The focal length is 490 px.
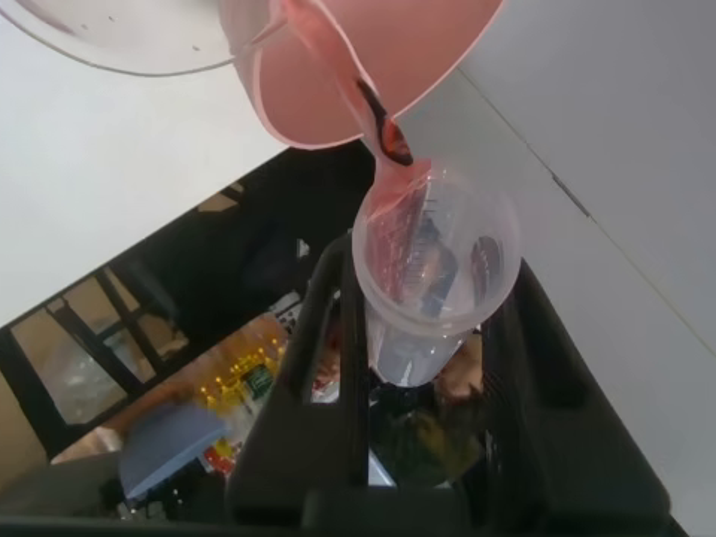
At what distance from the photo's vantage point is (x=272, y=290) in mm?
958

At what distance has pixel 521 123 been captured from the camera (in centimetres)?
39.4

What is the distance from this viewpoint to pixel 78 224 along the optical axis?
0.30 meters

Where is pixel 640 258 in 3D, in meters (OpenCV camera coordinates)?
(0.220, -0.007, 0.366)

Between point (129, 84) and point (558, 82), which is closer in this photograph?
point (129, 84)

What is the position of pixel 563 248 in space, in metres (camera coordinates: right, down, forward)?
(0.181, -0.018, 0.419)

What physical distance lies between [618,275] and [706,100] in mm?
151

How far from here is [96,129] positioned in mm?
247

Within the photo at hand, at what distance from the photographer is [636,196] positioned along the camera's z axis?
0.34m

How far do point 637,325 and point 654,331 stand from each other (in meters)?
0.01

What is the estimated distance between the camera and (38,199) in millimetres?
263

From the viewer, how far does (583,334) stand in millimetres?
437

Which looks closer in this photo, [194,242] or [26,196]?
[26,196]

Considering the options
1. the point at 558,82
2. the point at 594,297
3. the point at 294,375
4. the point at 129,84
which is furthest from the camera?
the point at 594,297

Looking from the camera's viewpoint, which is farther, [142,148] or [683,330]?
[683,330]

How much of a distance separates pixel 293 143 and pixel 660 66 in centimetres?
23.7

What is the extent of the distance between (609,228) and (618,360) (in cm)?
12.7

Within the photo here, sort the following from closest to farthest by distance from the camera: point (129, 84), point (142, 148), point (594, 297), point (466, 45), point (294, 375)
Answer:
point (294, 375) < point (129, 84) < point (466, 45) < point (142, 148) < point (594, 297)

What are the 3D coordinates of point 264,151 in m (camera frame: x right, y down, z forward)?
(-0.069, -0.087, 0.365)

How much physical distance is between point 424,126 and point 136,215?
0.29 m

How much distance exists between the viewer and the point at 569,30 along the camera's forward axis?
12.43 inches

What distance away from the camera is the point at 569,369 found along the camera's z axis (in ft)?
0.28

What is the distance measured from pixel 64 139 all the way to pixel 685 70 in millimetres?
346
